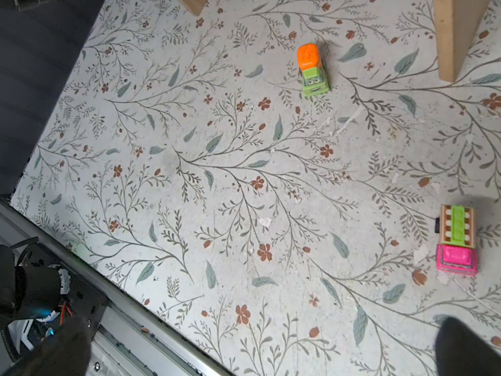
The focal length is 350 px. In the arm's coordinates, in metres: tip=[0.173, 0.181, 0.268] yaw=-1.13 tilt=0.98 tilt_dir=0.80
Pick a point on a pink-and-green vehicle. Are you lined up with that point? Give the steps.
Pink-and-green vehicle: pixel (456, 239)
Where the gripper would land, going straight down: (397, 313)
Offset right in the picture ≈ 0.057 m
Offset up in the picture ≈ 0.051 m
Picture right, in the arm's axes = (cos(yaw), sin(yaw)) = (cos(-1.13), sin(-1.13)) = (0.427, -0.904)
Picture up, in the arm's axes = (-sin(yaw), cos(yaw)) = (0.904, 0.427)
Move = offset right × picture right + offset up × picture up = 0.057 × (0.427, -0.904) + 0.051 × (0.904, 0.427) = (0.070, -0.030) m
Target = tip + move = (0.173, 0.181) + (0.070, -0.030) = (0.243, 0.151) m
Length of the move = √(0.070² + (-0.030)²) = 0.076 m
Lined up (within 0.02 m)? 0.076 ≥ 0.02, so no
